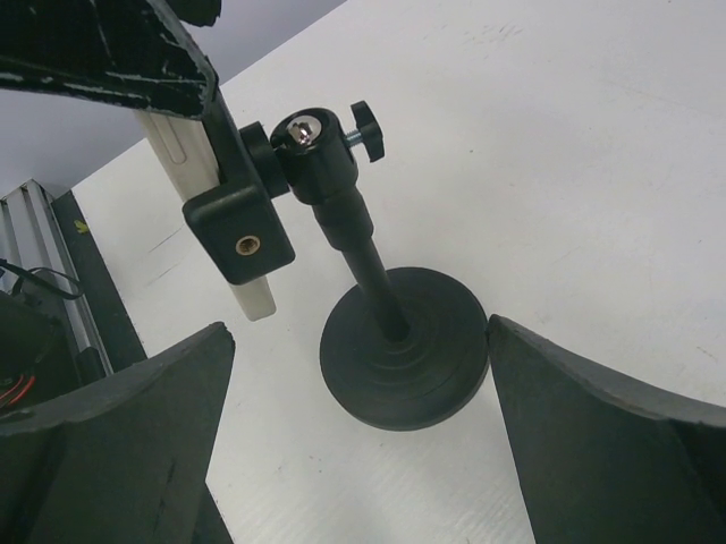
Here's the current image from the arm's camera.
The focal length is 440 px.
**Question:** In this image, which is closer: point (266, 139) or point (406, 57)? Return JSON.
**Answer:** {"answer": "point (266, 139)"}

**Question:** please estimate depth for point (537, 432)
(Unit: mm) Return JSON.
**Answer:** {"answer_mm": 109}

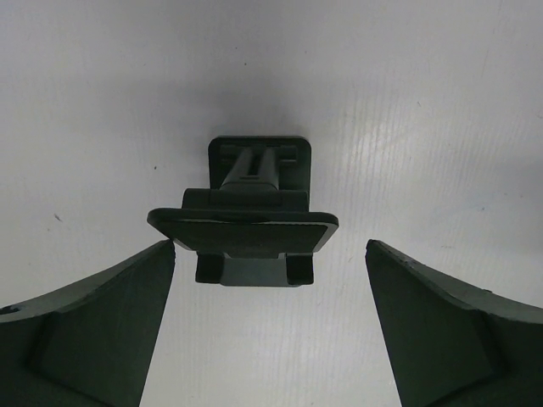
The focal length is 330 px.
**Question:** In this image, which is closer: point (328, 49) or point (22, 356)? Return JSON.
**Answer:** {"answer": "point (22, 356)"}

**Question:** please estimate depth for point (87, 14)
(Unit: mm) Return JSON.
**Answer:** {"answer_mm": 205}

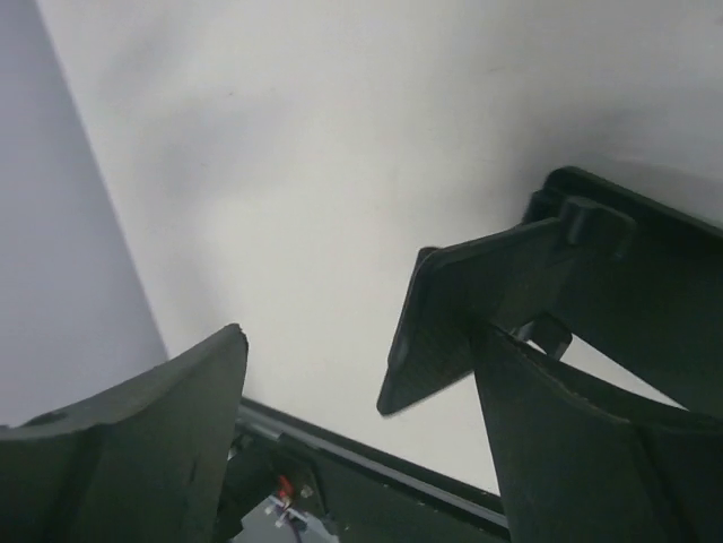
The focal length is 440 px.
**Question:** In this image, which is closer: point (167, 432) or point (104, 502)? Return JSON.
**Answer:** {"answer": "point (104, 502)"}

**Question:** please estimate depth for point (574, 470)
(Unit: mm) Return JSON.
**Answer:** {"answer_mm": 76}

